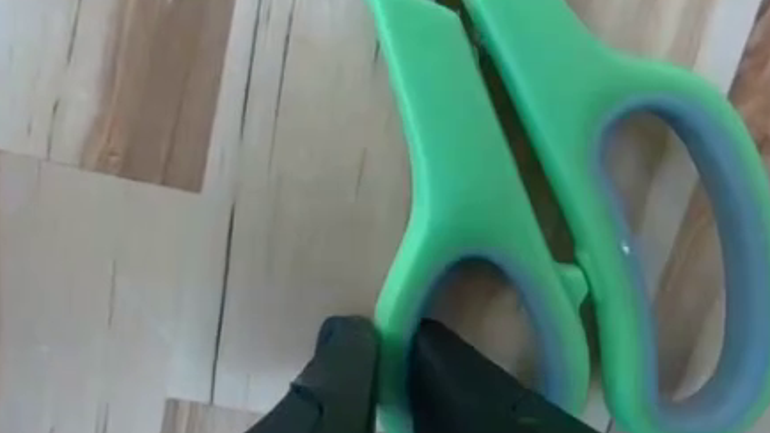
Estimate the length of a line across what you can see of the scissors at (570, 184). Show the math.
Real size ≈ 6.3 cm
Edges: (413, 192), (765, 175)
Size in pixels = √((765 - 413)² + (192 - 175)²) = 352 px
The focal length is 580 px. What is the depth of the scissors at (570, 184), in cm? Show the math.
Depth = focal length × real size / size in pixels = 580 × 6.3 / 352 = 10.4 cm
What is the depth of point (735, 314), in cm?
10.7
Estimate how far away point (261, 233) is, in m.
0.105
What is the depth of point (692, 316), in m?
0.111
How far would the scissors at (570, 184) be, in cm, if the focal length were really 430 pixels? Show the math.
Depth = focal length × real size / size in pixels = 430 × 6.3 / 352 = 7.7 cm
